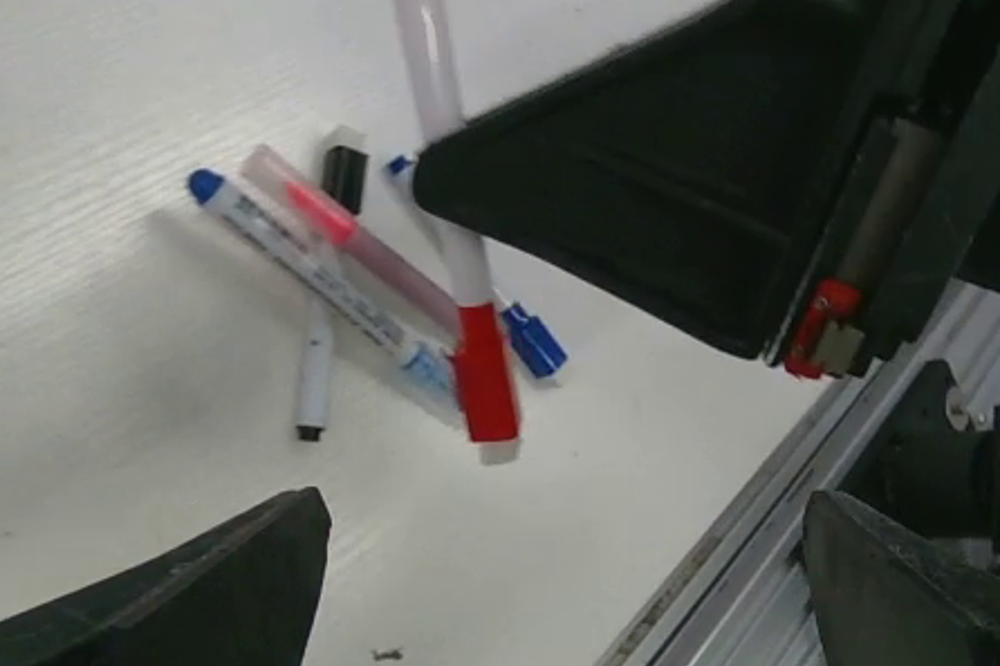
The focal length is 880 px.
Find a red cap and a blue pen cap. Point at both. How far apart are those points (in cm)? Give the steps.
Red cap: at (480, 362), depth ~ 20.2 cm
Blue pen cap: at (530, 335), depth ~ 35.6 cm
Offset across the image ~ 1.9 cm
Depth offset = 35.6 - 20.2 = 15.4 cm
Total distance = sqrt(offset across the image**2 + depth offset**2) = sqrt(1.9**2 + 15.4**2) = 15.5 cm
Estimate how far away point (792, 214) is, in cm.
16.0
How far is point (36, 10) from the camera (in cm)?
25.7
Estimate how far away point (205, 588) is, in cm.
10.6
